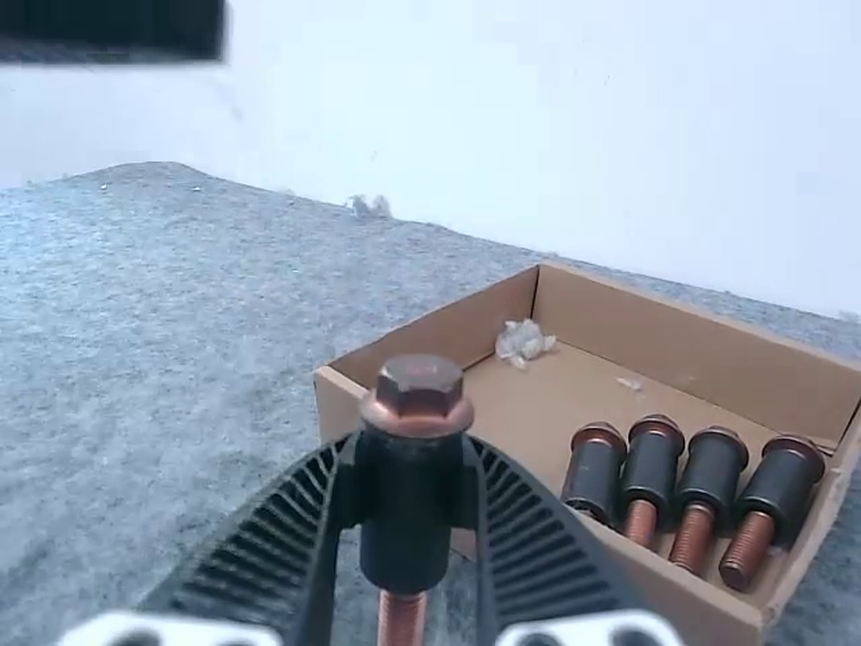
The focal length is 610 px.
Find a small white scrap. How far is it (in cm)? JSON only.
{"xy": [522, 341], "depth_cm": 31.7}
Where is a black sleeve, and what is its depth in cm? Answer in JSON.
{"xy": [405, 520], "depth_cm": 11.6}
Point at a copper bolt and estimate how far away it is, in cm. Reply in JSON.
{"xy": [419, 395], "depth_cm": 11.1}
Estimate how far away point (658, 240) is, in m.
0.42
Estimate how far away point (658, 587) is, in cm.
14.8
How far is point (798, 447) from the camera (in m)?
0.22
